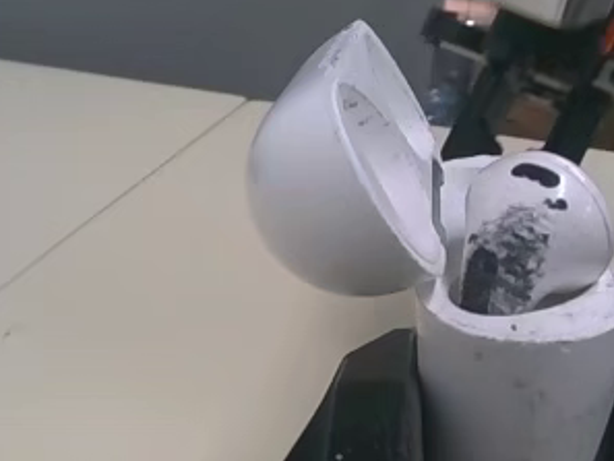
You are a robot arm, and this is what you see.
**Question:** Find the distance between pixel (x=524, y=443) and the camera. Reply in plain English.
**Answer:** Somewhere near 7.2cm.

**Question:** Check if the lid @ (x=329, y=160) is closer to camera than pixel (x=29, y=244).
**Answer:** yes

**Question:** I want to know how far pixel (x=58, y=255) is from the camera. Reply in plain English.
**Answer:** Roughly 40.6cm from the viewpoint.

**Question:** From this vantage point, how far off is pixel (x=422, y=393)? Reply in plain English.
**Answer:** Close to 7.6cm.

**Question:** Pixel (x=480, y=265) — depth? Reply in plain English.
**Answer:** Its depth is about 7.2cm.

